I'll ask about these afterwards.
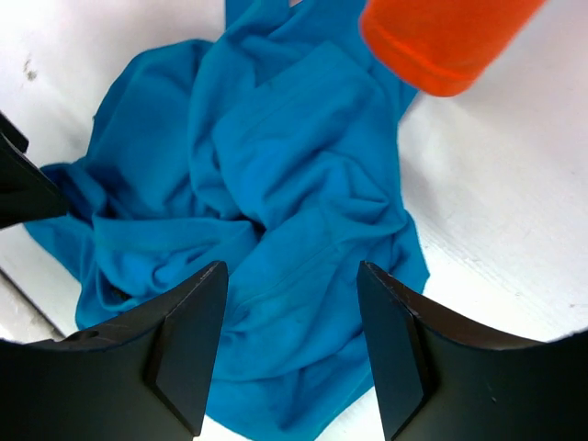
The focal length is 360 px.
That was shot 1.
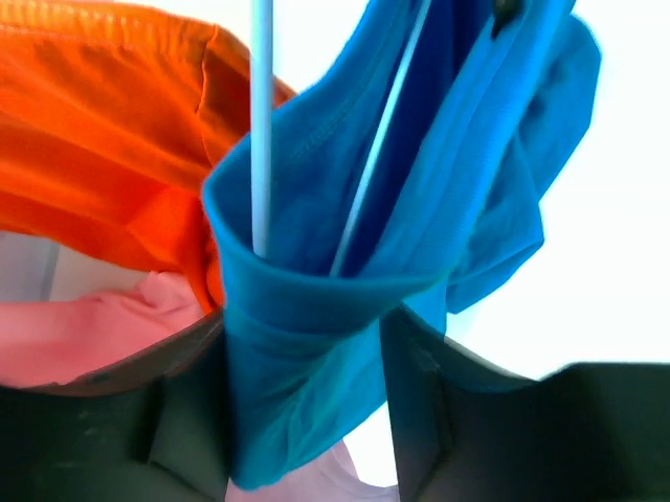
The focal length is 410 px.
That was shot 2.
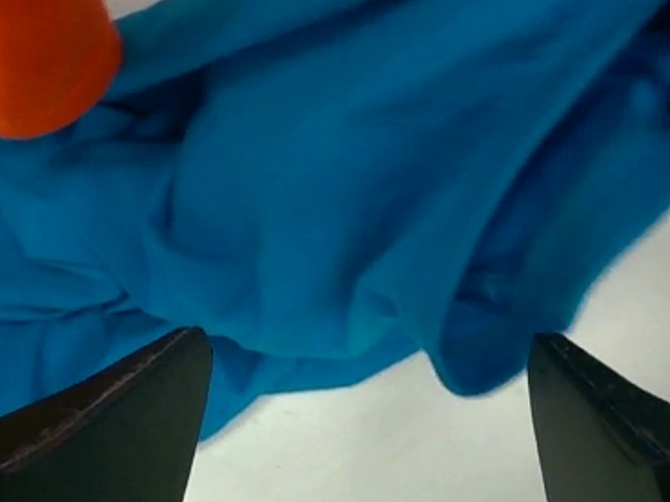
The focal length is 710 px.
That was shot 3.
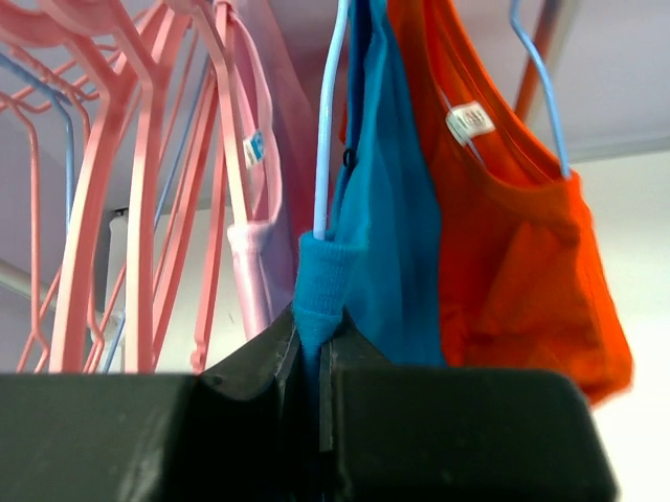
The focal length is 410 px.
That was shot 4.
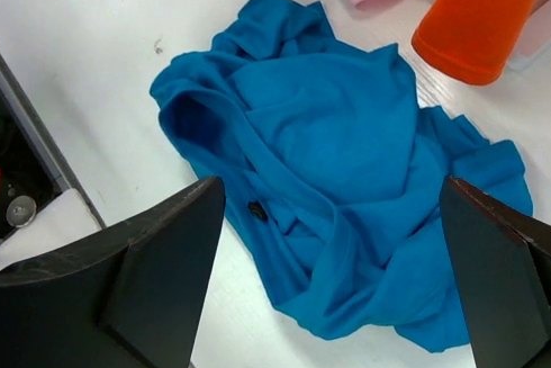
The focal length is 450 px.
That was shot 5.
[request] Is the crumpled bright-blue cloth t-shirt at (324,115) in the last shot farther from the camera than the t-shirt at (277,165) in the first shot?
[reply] Yep
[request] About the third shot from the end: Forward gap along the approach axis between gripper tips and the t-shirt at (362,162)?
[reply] About 7 cm
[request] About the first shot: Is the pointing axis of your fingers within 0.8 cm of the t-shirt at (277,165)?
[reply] Nope
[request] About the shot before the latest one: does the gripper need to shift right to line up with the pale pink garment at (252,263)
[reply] Nope
